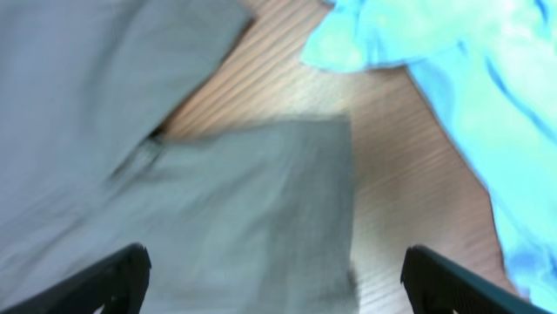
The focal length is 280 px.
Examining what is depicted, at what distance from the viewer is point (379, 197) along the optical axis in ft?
0.90

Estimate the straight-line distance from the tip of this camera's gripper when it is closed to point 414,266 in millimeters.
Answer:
44

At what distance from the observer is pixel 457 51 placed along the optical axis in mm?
221

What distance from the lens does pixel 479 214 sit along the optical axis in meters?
0.26

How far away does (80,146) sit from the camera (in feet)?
1.13

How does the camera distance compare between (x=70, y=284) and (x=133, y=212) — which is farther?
(x=133, y=212)

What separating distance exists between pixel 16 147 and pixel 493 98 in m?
0.54

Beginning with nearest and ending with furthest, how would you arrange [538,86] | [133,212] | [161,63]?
[538,86]
[161,63]
[133,212]

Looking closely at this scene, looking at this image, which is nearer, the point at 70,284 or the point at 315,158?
the point at 70,284

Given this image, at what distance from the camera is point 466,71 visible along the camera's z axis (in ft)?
0.73

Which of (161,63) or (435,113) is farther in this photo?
(161,63)

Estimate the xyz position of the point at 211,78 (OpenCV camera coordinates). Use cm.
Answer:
(-6.7, -8.0, 29.4)

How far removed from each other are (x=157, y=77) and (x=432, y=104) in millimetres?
276

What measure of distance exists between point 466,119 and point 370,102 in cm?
8.0

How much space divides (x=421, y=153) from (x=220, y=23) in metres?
0.23

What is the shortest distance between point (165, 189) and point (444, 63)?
0.995 ft

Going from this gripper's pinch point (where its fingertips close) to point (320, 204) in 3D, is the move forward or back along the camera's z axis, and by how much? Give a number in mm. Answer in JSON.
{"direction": "forward", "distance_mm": 192}

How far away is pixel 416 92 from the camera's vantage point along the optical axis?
253 mm

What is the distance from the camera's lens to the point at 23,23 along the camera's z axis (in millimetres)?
338

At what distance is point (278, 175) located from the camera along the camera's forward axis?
0.29 meters

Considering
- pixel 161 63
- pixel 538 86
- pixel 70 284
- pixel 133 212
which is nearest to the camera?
pixel 70 284

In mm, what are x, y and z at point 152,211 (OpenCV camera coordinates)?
(-146, 66, 334)

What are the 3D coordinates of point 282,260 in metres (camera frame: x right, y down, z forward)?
(0.007, 0.113, 0.305)

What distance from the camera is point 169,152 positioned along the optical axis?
31.8 cm

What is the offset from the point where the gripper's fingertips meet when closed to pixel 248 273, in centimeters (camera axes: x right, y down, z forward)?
(-3.1, 9.7, 22.2)

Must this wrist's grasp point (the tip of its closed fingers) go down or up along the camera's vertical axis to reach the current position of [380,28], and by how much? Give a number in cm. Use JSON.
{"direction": "up", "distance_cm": 13.4}

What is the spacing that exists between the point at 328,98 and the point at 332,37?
5.4cm
